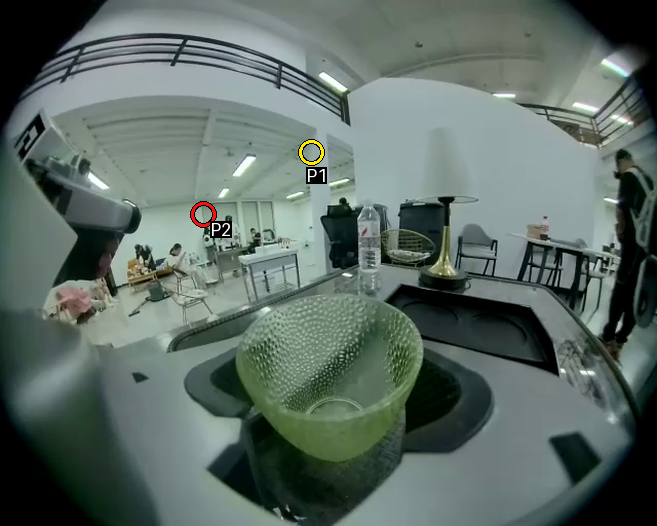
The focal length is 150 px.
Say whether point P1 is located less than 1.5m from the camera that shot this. no
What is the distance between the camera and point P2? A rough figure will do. 4.7m
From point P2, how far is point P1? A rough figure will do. 5.1m
